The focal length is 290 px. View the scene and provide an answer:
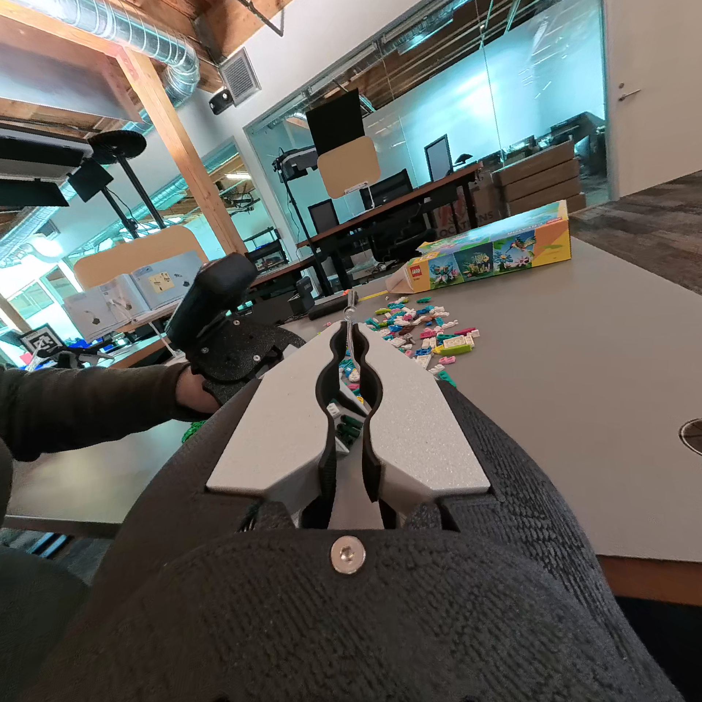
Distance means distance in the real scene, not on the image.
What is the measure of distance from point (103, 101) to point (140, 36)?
1.968 ft

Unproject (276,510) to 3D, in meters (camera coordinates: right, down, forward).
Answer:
(-0.015, 0.033, 0.060)

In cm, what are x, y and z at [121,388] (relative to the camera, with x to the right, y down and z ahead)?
(-25.5, 4.2, 32.7)

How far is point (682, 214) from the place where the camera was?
215.5cm

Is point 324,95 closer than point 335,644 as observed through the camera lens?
No

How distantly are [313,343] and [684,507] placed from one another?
18.9 centimetres

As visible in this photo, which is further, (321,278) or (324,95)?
(324,95)

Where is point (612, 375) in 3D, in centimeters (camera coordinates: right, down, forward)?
(19.9, 1.9, 22.4)

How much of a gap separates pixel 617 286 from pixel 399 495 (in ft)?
1.327

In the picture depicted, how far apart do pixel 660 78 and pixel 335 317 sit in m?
4.235

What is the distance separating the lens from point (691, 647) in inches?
5.84

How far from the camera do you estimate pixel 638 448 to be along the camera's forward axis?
170 millimetres

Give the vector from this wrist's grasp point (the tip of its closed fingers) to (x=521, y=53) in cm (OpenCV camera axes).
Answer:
(165.8, -288.0, 271.5)

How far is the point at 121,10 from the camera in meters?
2.056

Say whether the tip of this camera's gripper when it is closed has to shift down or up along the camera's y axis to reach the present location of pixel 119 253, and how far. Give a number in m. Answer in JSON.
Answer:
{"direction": "up", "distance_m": 0.271}

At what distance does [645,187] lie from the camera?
3064mm

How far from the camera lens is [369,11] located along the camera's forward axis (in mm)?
2963

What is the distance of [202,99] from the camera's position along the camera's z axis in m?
3.703

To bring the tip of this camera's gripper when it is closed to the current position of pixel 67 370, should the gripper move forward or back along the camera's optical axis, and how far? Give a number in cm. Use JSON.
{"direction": "forward", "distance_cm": 19.2}

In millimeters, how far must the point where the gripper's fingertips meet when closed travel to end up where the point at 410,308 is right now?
405

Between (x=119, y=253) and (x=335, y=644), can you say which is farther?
(x=119, y=253)

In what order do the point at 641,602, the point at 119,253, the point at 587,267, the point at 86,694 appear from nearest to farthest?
the point at 86,694 → the point at 641,602 → the point at 587,267 → the point at 119,253

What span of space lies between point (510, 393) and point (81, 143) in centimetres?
127.1

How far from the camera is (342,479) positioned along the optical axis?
237mm

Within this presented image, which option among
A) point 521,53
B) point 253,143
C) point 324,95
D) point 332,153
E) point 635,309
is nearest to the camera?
point 635,309

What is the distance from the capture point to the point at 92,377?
333 millimetres

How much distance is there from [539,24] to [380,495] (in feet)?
14.574
